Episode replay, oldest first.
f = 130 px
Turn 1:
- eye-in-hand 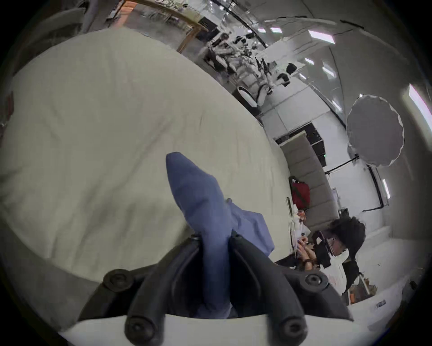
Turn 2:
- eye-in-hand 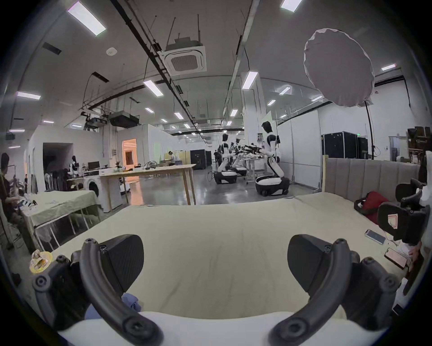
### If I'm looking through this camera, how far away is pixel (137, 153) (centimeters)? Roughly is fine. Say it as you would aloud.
six hundred forty-nine centimetres

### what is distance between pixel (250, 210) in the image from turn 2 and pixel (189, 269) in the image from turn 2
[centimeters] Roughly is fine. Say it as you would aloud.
sixty-two centimetres

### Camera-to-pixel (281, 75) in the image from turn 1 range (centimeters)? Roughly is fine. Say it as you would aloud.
one hundred seventy-two centimetres

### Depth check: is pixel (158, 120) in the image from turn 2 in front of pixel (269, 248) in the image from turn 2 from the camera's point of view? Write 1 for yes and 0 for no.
0

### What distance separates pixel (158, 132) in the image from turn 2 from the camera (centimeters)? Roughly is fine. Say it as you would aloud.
seven hundred forty-eight centimetres

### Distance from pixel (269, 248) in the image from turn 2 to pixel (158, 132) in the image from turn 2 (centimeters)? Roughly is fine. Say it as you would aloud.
eight hundred sixty-three centimetres

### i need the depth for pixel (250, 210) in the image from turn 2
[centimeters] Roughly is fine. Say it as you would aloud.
eighty-eight centimetres

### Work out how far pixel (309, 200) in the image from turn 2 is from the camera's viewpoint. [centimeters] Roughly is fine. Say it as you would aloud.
eighty-eight centimetres

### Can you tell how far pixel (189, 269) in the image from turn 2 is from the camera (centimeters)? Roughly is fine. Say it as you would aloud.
thirty-eight centimetres

